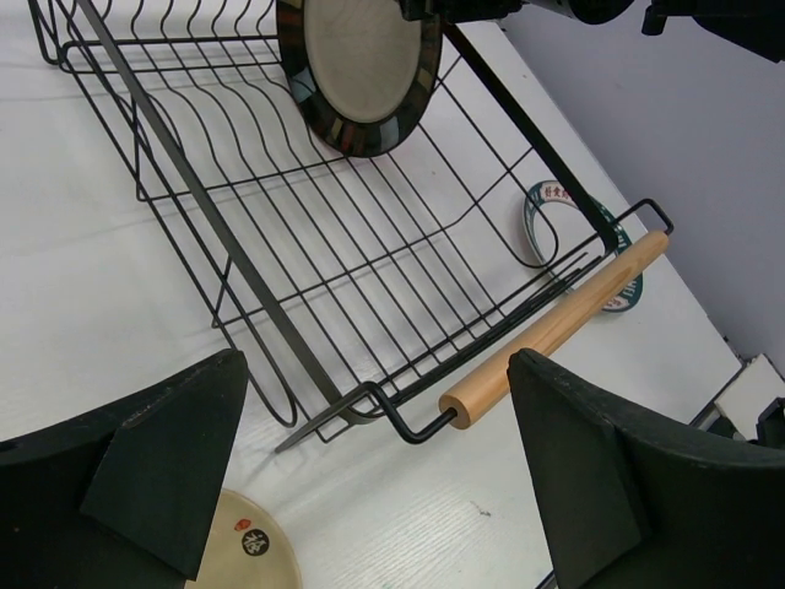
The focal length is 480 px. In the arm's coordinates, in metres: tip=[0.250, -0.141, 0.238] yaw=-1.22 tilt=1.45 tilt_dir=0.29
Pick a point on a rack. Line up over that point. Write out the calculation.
Rack: pixel (358, 276)
Going straight down, the gripper lands at: (242, 484)
Offset right in the image ≈ 0.078 m
Offset up in the image ≈ 0.194 m
Image right, in the arm's axes = (cos(yaw), sin(yaw)) = (cos(-1.22), sin(-1.22)) = (0.344, -0.939)
Image up, in the arm's axes = (-sin(yaw), cos(yaw)) = (0.939, 0.344)
Move = offset right × image right + offset up × image up = 0.078 × (0.344, -0.939) + 0.194 × (0.939, 0.344) = (0.209, -0.007) m
New position = tip + move = (0.250, -0.141) + (0.209, -0.007) = (0.459, -0.148) m
Length of the move = √(0.209² + (-0.007)²) = 0.209 m
Lined up before the move (within 0.02 m)? 0.209 ≥ 0.02, so no
